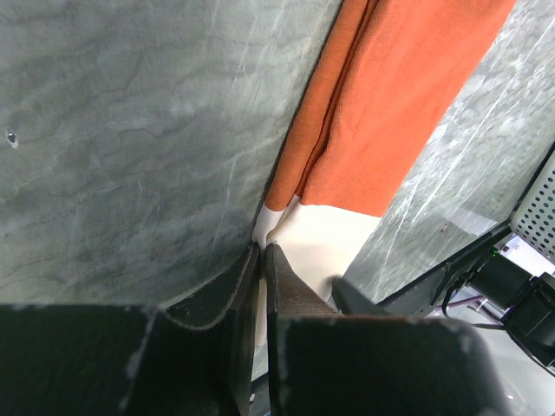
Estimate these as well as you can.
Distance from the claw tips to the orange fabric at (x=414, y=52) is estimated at 98 millimetres.
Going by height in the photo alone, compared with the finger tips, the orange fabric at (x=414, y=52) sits higher.
